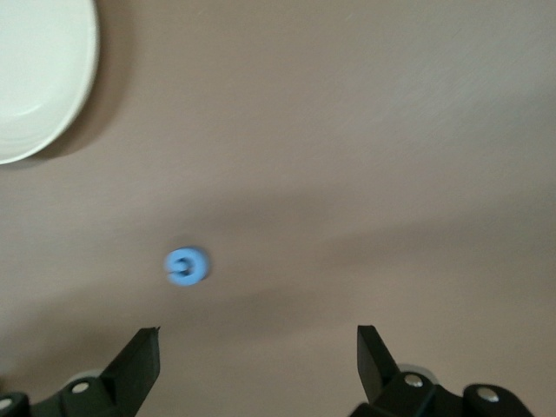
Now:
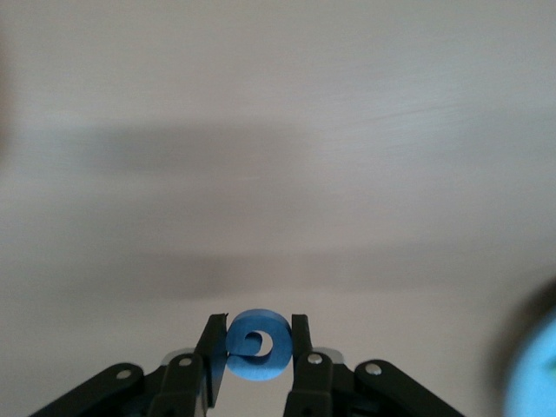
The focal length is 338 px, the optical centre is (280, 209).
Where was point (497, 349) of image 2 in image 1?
out of view
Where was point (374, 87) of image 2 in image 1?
out of view
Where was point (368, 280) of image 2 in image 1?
[516, 82]
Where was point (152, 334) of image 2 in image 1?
[303, 202]
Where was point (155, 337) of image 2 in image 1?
[307, 205]
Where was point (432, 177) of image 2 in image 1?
out of view
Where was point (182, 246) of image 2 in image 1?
[316, 100]
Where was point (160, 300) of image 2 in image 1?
[304, 163]
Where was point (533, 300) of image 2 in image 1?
out of view
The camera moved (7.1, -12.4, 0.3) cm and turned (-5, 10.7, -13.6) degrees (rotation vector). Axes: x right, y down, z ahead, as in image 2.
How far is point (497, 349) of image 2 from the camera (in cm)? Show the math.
In image 1: out of view, so can't triangulate
Estimated depth ≈ 26.0 cm
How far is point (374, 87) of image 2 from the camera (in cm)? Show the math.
In image 1: out of view, so can't triangulate
Estimated depth ≈ 21.5 cm
